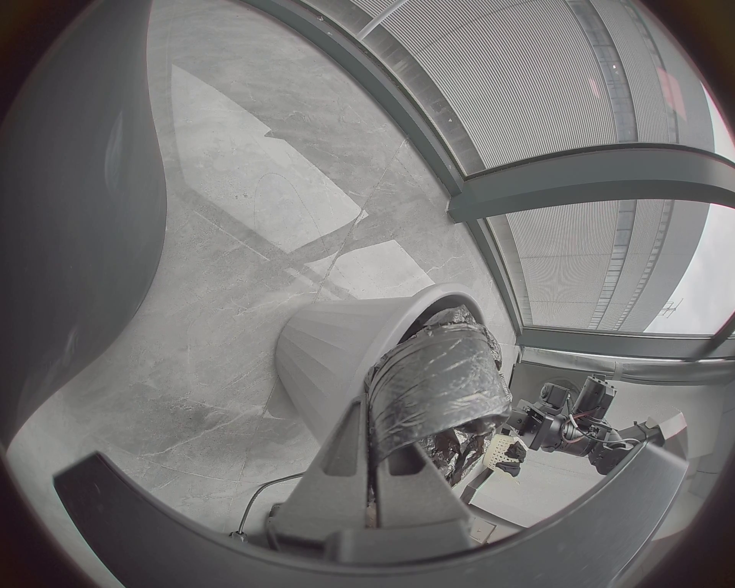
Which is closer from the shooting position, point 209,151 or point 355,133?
point 209,151

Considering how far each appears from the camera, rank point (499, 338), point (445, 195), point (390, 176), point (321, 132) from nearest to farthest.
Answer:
point (321, 132) < point (390, 176) < point (445, 195) < point (499, 338)

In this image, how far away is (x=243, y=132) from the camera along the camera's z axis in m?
0.232

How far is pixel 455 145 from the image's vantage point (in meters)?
0.525

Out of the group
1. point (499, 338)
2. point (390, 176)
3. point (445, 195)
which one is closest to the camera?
point (390, 176)

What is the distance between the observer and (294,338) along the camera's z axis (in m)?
0.234

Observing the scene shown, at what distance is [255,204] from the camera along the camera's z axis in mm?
262

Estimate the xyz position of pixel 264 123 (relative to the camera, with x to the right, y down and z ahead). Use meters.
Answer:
(-0.179, -0.298, 0.250)

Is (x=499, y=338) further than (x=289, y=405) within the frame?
Yes

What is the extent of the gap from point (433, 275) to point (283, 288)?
1.393ft

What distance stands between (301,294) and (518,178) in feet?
2.209

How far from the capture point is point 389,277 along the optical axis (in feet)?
1.471

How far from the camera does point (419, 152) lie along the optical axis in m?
0.528

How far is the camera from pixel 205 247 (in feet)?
0.728

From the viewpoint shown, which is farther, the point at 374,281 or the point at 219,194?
the point at 374,281

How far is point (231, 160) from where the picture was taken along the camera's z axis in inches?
9.01

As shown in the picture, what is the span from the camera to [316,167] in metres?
0.323

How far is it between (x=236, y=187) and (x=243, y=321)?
201 millimetres

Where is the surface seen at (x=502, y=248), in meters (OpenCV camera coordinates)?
(0.650, -0.225, 0.837)

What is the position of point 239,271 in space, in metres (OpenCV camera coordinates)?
(-0.185, -0.033, 0.254)

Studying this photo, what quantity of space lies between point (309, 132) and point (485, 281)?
0.899 m

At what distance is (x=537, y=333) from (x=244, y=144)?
1.992 m

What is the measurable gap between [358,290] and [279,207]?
0.209 meters
